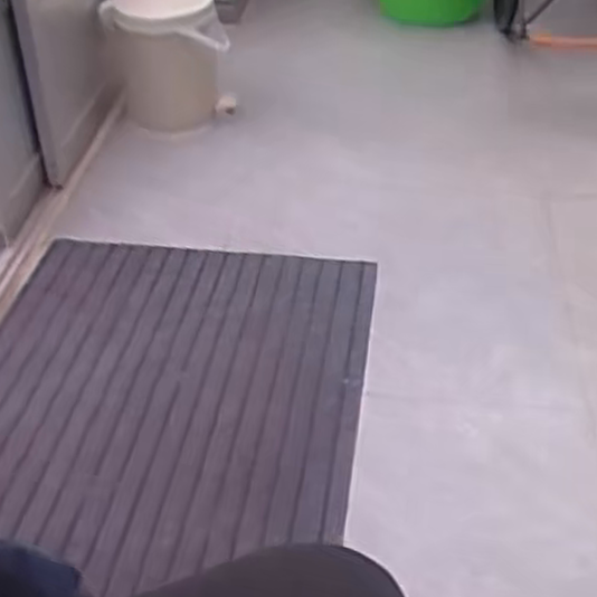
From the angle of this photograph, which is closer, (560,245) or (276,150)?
(560,245)

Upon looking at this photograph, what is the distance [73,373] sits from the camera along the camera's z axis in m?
1.327

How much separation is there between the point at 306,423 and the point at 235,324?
224mm

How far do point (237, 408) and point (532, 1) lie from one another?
1847 millimetres

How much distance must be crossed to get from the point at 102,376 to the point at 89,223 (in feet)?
1.271

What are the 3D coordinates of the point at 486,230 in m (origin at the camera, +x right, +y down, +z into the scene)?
(0.353, -0.127, 1.632)

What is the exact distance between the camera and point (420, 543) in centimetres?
107.2

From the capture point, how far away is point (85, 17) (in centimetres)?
185.9

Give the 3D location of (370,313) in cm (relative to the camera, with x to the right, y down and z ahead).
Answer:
(11.8, 2.5, 141.9)

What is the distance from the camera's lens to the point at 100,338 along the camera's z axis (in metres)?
1.368

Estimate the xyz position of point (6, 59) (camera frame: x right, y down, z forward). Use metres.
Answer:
(-0.526, -0.429, 1.556)

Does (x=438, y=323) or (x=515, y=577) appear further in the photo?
(x=438, y=323)

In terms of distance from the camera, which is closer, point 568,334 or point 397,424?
point 397,424

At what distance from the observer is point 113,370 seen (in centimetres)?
130.8

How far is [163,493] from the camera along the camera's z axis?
1.158m

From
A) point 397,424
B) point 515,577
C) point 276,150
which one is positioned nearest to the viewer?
point 515,577

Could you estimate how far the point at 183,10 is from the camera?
1.770 meters

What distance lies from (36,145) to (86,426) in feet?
2.073

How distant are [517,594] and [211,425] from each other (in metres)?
0.463

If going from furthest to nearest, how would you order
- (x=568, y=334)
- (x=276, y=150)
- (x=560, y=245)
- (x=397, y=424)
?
(x=276, y=150), (x=560, y=245), (x=568, y=334), (x=397, y=424)

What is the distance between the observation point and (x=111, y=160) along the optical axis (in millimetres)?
1857

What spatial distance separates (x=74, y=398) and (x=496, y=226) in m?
0.843

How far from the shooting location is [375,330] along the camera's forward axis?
1376mm
